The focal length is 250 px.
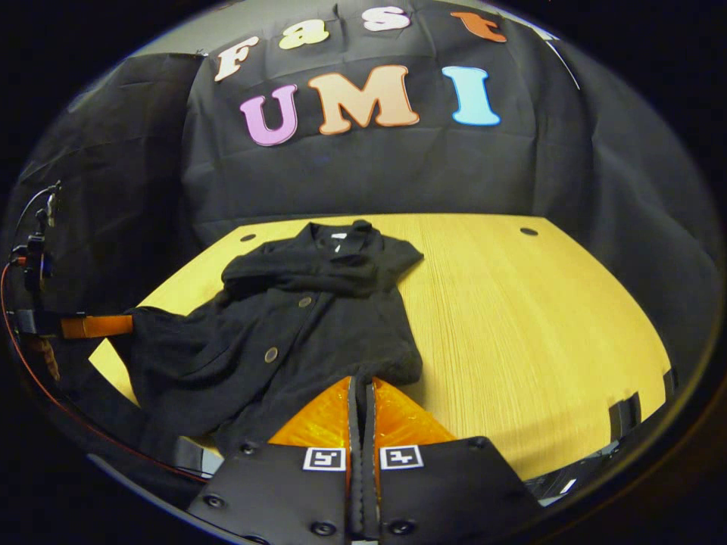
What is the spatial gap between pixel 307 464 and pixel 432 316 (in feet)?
1.01

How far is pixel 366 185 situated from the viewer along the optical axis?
86.5cm

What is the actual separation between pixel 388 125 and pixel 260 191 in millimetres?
605

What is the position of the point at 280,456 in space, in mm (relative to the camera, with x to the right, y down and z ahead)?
(-27, 67, 55)

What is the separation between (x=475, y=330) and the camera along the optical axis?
0.30m

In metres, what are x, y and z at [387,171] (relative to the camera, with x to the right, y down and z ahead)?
(0.086, -0.408, 0.816)

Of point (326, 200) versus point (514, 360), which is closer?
point (514, 360)

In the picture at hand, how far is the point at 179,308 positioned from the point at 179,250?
36.89 inches

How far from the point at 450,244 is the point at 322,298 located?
1.143ft

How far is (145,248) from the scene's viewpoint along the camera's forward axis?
82.1 centimetres

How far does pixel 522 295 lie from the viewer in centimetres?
35.7

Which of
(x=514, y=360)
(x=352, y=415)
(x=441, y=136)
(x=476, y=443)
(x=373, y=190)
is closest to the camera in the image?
(x=476, y=443)

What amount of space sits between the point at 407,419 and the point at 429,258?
17.55 inches

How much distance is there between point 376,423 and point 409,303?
0.30m

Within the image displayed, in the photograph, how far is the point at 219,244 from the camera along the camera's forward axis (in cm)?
74.1

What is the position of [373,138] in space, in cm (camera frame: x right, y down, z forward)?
(4.0, -53.7, 75.9)

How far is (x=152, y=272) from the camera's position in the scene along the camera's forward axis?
2.906ft

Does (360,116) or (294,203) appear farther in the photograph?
(294,203)

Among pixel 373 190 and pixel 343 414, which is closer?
pixel 343 414

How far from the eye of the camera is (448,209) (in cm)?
82.6

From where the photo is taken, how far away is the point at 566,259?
17.54 inches

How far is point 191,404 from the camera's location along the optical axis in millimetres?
184

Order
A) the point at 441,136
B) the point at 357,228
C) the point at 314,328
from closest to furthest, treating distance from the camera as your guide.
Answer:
1. the point at 314,328
2. the point at 357,228
3. the point at 441,136
